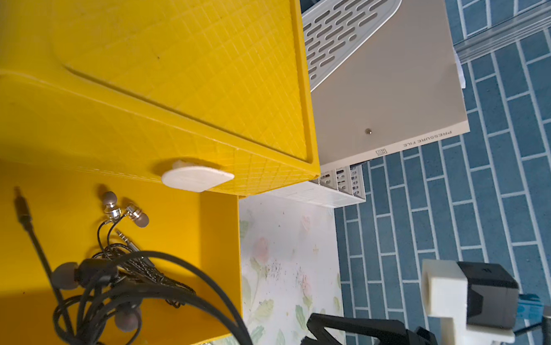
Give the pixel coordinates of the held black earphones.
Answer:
(102, 280)

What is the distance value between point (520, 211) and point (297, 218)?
435 millimetres

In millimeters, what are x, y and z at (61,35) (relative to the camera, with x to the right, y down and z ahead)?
(-69, -41, 88)

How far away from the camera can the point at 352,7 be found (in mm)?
455

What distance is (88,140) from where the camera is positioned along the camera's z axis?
0.117 meters

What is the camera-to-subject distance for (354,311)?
0.725 m

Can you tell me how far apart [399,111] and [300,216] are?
0.959 feet

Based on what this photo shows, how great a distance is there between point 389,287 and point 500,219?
0.858 ft

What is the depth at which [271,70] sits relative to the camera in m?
0.194

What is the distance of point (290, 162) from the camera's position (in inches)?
7.28

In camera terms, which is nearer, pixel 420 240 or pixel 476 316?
pixel 476 316

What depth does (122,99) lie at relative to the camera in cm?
10.0

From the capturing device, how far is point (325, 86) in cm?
46.9

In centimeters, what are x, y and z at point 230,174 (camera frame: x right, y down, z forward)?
(-2.7, 0.2, 16.3)

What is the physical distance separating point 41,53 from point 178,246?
0.202m

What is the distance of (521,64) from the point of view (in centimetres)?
65.9

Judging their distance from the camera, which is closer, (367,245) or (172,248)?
(172,248)

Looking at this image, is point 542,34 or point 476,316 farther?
point 542,34
